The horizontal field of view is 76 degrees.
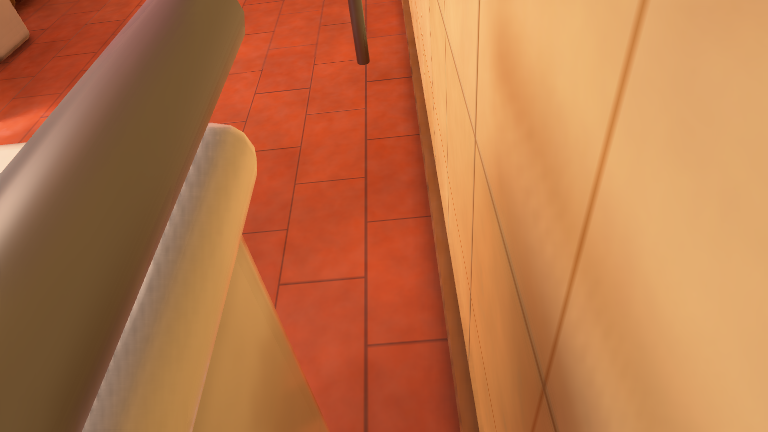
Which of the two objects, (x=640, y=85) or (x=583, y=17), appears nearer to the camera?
(x=640, y=85)

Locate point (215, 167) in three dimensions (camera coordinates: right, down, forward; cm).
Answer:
(-7.5, -2.2, 21.9)

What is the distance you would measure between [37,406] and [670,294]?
5.31 inches

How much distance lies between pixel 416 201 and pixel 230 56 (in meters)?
0.808

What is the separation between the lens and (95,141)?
12.8 centimetres

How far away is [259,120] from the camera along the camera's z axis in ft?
4.249

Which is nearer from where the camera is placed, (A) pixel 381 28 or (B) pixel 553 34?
(B) pixel 553 34

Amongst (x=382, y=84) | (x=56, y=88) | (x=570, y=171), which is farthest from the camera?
(x=56, y=88)

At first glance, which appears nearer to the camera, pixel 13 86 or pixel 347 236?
pixel 347 236

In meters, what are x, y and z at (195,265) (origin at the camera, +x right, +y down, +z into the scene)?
(-0.070, 0.018, 0.182)

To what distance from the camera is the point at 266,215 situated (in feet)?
3.364

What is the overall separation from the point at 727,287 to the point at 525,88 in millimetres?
156

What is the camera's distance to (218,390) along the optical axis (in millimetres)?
214

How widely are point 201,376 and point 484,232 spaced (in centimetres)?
28.4

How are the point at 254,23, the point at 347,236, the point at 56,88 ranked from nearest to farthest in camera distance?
the point at 347,236 < the point at 56,88 < the point at 254,23

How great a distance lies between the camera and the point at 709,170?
9.7 cm

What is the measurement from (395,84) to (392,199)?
18.48 inches

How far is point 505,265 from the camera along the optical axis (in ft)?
1.071

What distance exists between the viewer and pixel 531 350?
27.2cm

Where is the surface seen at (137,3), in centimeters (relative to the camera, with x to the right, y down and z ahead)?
(-103.4, -89.1, 205.6)

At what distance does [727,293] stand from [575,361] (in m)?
0.109

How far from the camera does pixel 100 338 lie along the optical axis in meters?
0.107

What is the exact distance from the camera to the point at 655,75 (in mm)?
114
